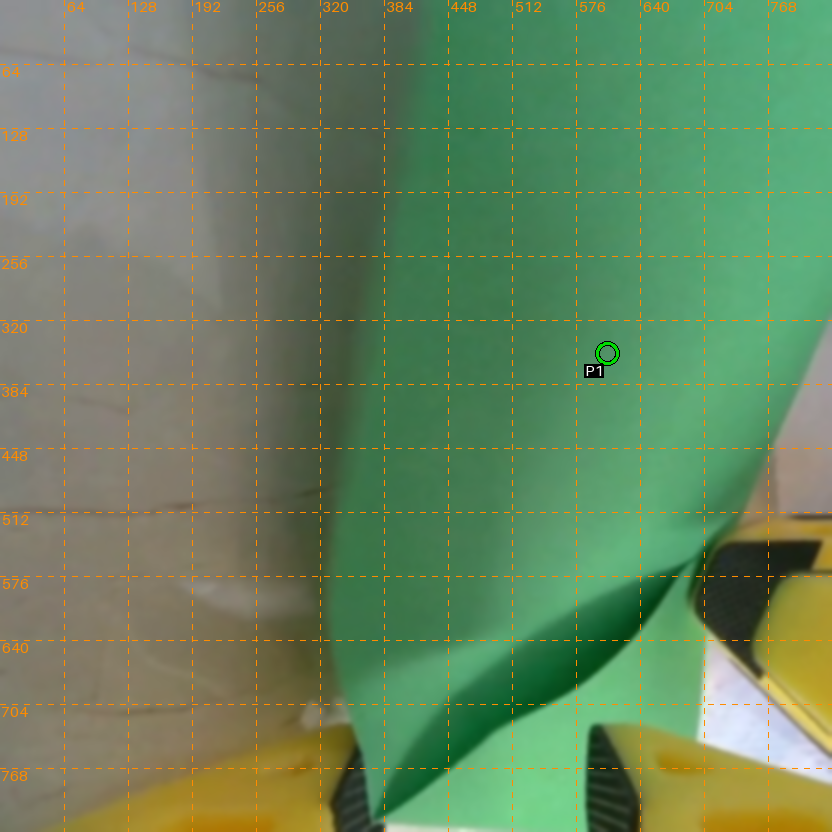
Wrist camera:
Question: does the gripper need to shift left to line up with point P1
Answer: no

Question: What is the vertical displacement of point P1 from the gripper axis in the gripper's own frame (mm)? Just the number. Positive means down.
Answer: -44

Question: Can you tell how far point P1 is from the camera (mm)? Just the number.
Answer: 96

